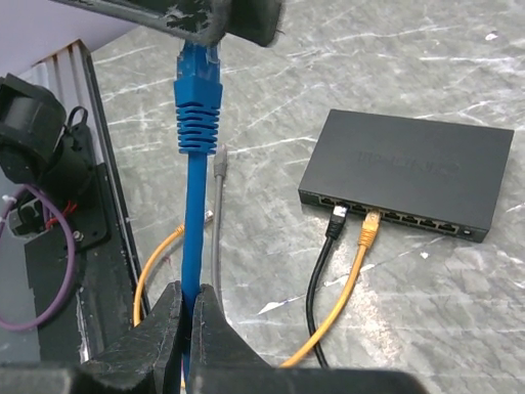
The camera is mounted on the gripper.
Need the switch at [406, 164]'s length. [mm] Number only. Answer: 157
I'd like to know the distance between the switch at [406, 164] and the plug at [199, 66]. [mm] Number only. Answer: 303
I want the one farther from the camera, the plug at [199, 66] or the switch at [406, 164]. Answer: switch
